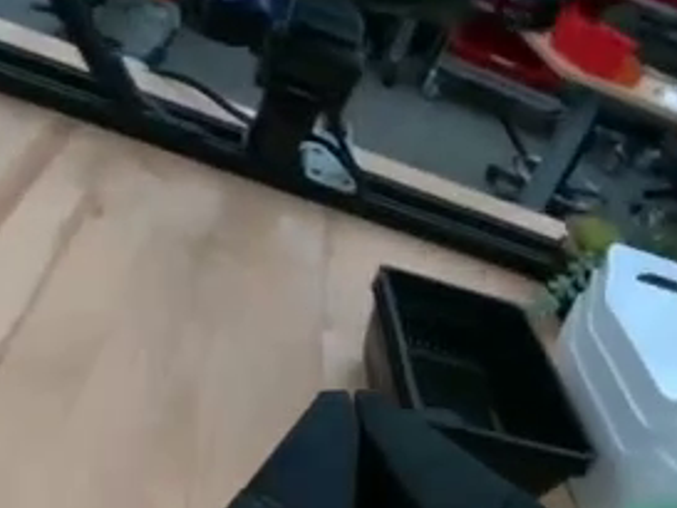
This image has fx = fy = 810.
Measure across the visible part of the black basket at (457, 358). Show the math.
True size ≈ 14.9 cm
Edge pixels: (375, 299), (590, 446)
Size in the image = √((590 - 375)² + (446 - 299)²) = 260 px
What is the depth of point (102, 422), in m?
0.415
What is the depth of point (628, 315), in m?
0.506
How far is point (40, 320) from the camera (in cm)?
46.3
